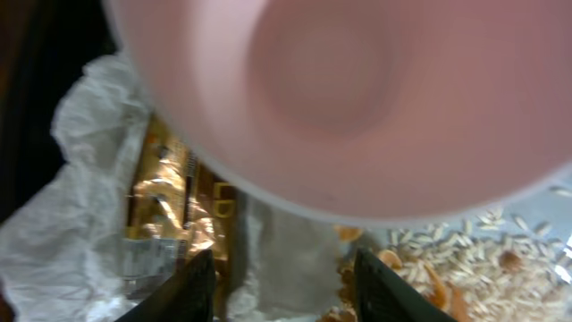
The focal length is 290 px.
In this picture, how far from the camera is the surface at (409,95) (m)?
0.116 meters.
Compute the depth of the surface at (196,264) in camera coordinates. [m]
0.081 meters.
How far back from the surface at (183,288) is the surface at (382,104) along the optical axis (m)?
0.048 meters.
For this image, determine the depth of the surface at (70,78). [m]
0.120 meters.
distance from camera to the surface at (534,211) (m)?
0.115 meters.
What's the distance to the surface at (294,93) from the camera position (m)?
0.115 meters.
